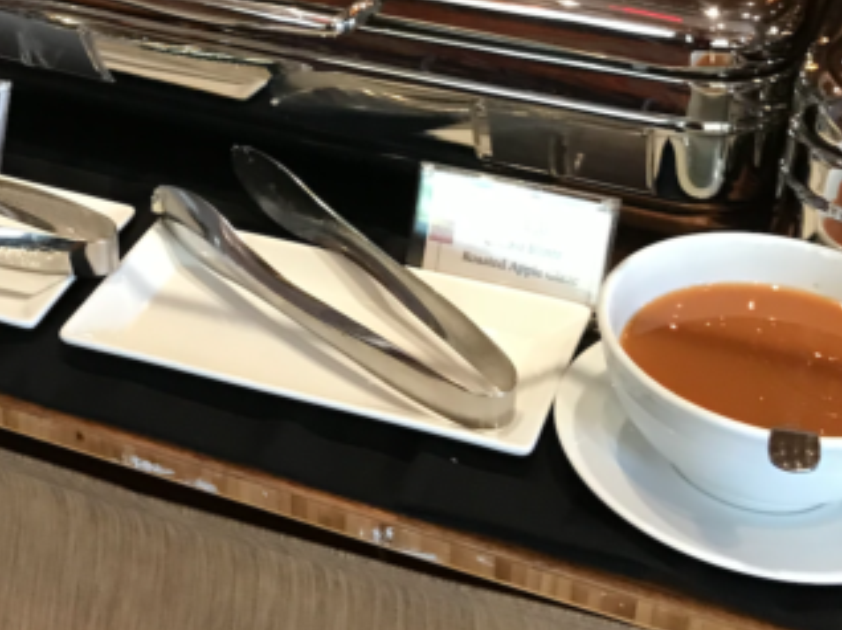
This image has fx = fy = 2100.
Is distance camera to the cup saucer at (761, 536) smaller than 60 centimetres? No
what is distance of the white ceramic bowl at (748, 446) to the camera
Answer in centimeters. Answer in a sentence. I'd say 85.6 centimetres.
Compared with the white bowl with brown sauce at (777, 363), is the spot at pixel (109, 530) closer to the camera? No
